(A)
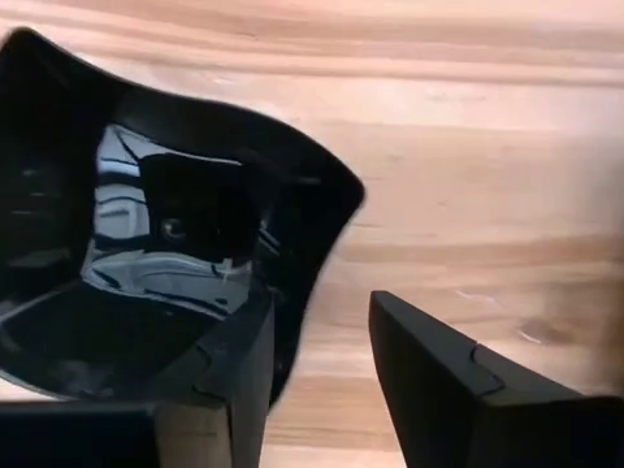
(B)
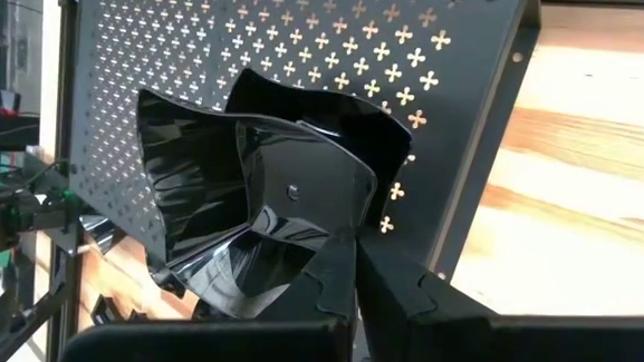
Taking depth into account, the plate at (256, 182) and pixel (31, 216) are 58 cm apart.
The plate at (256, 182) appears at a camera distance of 15 cm.
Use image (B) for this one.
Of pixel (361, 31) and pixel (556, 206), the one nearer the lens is pixel (361, 31).
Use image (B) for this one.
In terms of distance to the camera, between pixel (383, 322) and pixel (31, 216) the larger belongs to pixel (31, 216).
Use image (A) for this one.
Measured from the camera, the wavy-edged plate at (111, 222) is 13 cm away.
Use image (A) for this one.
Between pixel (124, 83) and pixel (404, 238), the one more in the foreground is pixel (124, 83).
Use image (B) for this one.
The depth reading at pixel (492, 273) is 26 cm.
